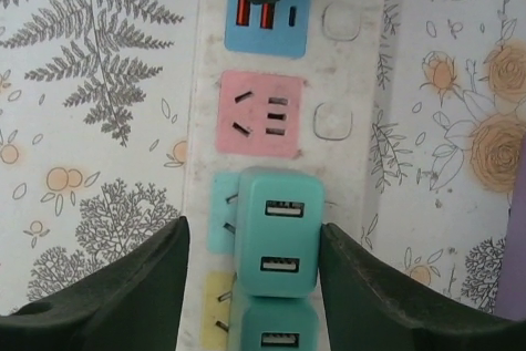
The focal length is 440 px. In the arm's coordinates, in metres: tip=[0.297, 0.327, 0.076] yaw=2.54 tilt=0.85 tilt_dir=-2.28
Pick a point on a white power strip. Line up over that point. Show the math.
White power strip: at (337, 65)
Going straight down, the gripper lands at: (251, 231)
Gap right in the picture ≈ 0.038 m
Gap up in the picture ≈ 0.065 m
Picture right, in the arm's axes = (cos(yaw), sin(yaw)) = (cos(2.54), sin(2.54)) = (-0.824, 0.566)
Picture up, in the arm's axes = (-sin(yaw), cos(yaw)) = (-0.566, -0.824)
Move = gap right × picture right + gap up × picture up = 0.038 × (-0.824, 0.566) + 0.065 × (-0.566, -0.824) = (-0.068, -0.032) m
New position = tip + move = (0.297, 0.327) + (-0.068, -0.032) = (0.229, 0.295) m
Distance to move = √((-0.068)² + (-0.032)²) = 0.075 m
Lined up before moving (within 0.02 m)? 0.075 ≥ 0.02, so no
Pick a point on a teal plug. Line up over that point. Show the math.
Teal plug: at (280, 202)
Going straight down, the gripper lands at: (251, 231)
Gap right in the picture ≈ 0.007 m
Gap up in the picture ≈ 0.011 m
Picture right, in the arm's axes = (cos(yaw), sin(yaw)) = (cos(2.54), sin(2.54)) = (-0.824, 0.566)
Picture up, in the arm's axes = (-sin(yaw), cos(yaw)) = (-0.566, -0.824)
Move = gap right × picture right + gap up × picture up = 0.007 × (-0.824, 0.566) + 0.011 × (-0.566, -0.824) = (-0.012, -0.005) m
New position = tip + move = (0.297, 0.327) + (-0.012, -0.005) = (0.285, 0.322) m
Distance to move = √((-0.012)² + (-0.005)²) = 0.013 m
Lined up before moving (within 0.02 m)? 0.013 < 0.02, so yes
